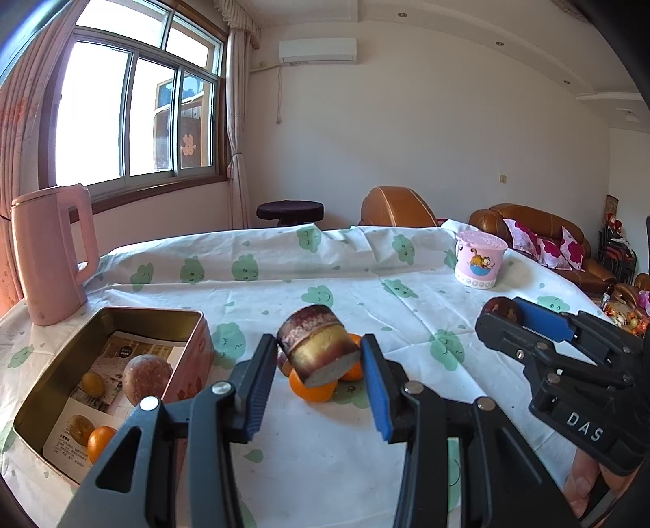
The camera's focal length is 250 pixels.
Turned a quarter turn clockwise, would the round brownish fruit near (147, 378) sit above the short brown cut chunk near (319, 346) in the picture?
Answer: Yes.
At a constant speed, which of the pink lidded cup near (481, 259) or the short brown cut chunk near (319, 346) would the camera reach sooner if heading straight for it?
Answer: The short brown cut chunk.
